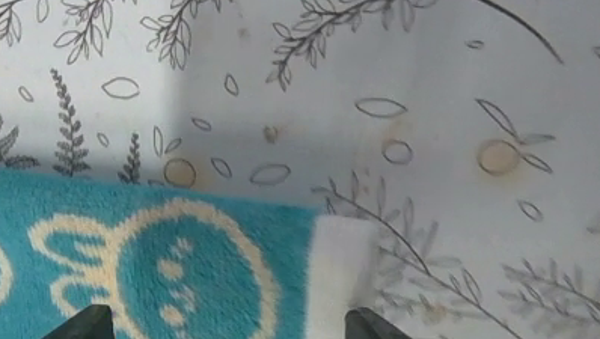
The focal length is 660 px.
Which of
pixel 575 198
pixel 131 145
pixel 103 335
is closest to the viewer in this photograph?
pixel 103 335

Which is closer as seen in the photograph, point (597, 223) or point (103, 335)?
point (103, 335)

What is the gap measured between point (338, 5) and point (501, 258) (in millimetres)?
71

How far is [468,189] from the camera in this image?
158mm

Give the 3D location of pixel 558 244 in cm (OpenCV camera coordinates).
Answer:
(5.9, 1.8, 15.7)

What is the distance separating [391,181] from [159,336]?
7.4 cm

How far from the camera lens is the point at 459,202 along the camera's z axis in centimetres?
15.9

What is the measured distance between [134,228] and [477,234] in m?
0.084

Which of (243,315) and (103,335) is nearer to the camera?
(103,335)

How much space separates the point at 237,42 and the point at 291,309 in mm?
67

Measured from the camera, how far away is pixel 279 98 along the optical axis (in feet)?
0.534

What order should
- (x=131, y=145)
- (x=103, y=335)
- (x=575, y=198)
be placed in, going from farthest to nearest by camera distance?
(x=131, y=145)
(x=575, y=198)
(x=103, y=335)

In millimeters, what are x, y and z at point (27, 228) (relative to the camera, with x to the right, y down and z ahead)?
(-75, 16, 172)

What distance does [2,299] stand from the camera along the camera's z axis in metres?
0.186

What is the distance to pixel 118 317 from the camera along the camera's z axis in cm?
17.4

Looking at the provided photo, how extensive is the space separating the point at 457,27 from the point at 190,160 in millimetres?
72

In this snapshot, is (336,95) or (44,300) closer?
(336,95)

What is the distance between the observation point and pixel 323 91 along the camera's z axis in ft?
0.526

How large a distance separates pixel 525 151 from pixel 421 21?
0.037m

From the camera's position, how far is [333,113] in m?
0.161

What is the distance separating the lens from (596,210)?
0.153m

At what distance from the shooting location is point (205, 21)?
16.3 centimetres

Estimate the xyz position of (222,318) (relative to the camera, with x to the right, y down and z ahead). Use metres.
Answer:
(-0.020, 0.039, 0.166)
